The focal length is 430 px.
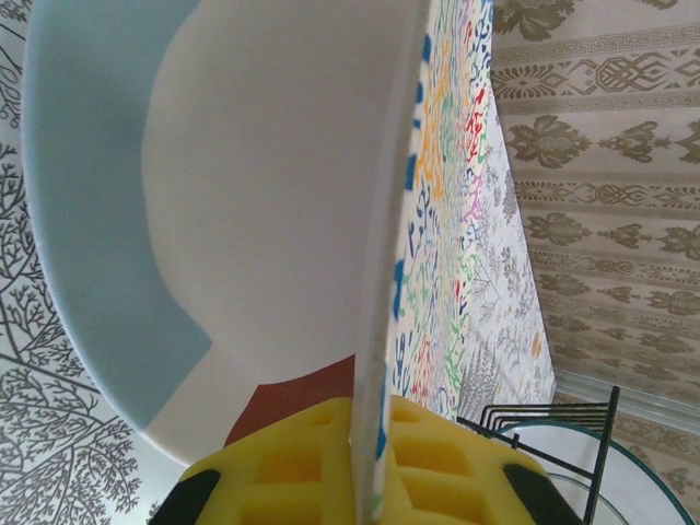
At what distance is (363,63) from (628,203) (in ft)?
1.196

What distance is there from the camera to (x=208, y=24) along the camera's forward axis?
0.409 ft

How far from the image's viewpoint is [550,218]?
1.609 feet

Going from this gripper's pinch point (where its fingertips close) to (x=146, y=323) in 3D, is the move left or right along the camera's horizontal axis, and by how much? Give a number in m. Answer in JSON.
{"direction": "left", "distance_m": 0.061}

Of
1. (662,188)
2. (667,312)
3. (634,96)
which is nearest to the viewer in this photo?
(634,96)

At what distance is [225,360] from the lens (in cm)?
14.7

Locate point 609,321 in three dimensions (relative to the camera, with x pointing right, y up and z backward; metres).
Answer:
(0.391, -0.088, -0.646)

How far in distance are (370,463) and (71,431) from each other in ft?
0.315

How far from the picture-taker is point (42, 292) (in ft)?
0.333

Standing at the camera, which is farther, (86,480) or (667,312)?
(667,312)

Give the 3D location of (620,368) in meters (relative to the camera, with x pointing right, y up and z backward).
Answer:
(0.500, -0.196, -0.790)

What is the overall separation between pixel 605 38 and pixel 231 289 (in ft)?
1.029

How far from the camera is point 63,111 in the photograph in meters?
0.095

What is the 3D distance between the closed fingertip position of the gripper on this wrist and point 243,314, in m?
0.072

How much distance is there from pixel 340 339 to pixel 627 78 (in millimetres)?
296

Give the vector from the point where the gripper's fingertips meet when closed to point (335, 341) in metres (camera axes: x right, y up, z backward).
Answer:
(-0.010, -0.002, -0.101)

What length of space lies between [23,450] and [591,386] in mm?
1011

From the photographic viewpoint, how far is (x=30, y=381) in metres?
0.103

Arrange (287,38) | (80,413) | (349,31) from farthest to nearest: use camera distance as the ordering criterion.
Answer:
(349,31), (287,38), (80,413)

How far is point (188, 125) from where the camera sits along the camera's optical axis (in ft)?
0.406

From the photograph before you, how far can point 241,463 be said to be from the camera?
0.217ft

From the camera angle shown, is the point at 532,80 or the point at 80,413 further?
the point at 532,80

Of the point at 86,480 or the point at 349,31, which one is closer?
the point at 86,480

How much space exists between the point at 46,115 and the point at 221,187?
1.99 inches

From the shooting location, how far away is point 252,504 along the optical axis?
59 mm

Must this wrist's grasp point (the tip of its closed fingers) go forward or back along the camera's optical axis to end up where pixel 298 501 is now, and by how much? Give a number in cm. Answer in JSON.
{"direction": "back", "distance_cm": 3.6}

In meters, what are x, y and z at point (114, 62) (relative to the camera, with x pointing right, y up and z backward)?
(-0.059, 0.050, -0.105)
